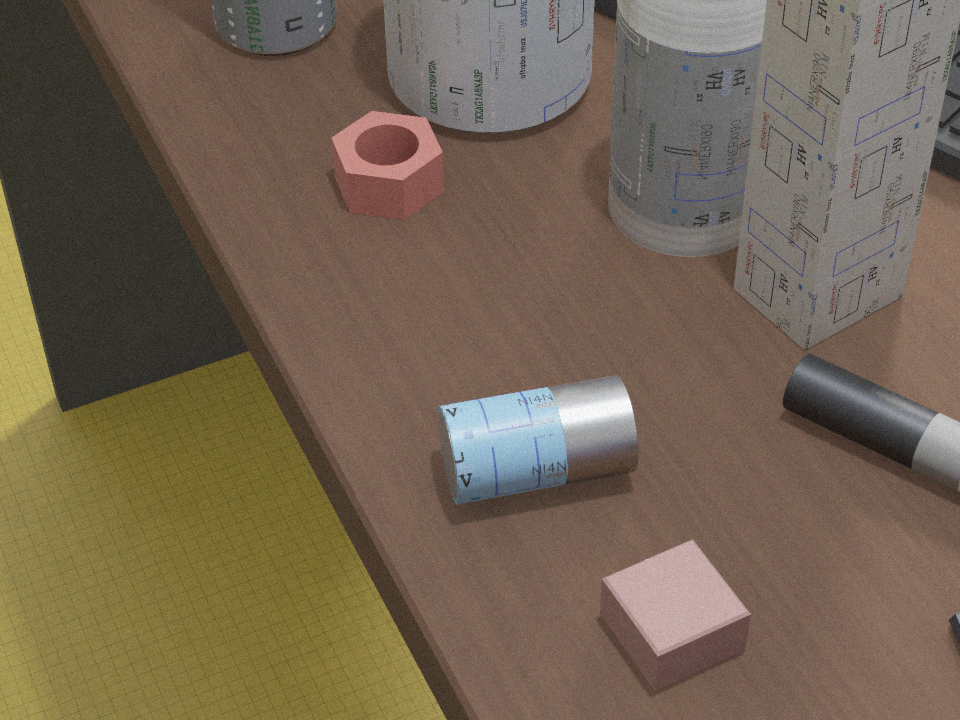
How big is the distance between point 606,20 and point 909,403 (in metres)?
0.26

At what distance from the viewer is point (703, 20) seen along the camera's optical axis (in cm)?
63.4

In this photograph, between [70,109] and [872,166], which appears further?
[70,109]

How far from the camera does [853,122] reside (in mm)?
605

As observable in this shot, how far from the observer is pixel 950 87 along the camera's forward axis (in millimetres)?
754

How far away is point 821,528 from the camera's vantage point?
2.031ft

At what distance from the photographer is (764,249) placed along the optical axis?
0.67m

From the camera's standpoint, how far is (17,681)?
135.4 cm

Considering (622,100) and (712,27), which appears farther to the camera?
(622,100)

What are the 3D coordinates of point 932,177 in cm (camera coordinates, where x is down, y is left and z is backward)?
(-7.2, -17.8, -74.2)

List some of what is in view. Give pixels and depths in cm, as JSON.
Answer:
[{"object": "battery", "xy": [876, 418], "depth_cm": 62.8}]

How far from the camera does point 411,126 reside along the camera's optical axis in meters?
0.74

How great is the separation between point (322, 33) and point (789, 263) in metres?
0.25

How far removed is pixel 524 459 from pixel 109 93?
823 mm

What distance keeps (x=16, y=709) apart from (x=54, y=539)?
15.4 centimetres

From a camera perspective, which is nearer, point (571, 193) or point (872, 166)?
point (872, 166)

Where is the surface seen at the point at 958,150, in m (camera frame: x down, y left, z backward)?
(-0.081, -0.186, -0.731)

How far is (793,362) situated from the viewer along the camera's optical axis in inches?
26.46
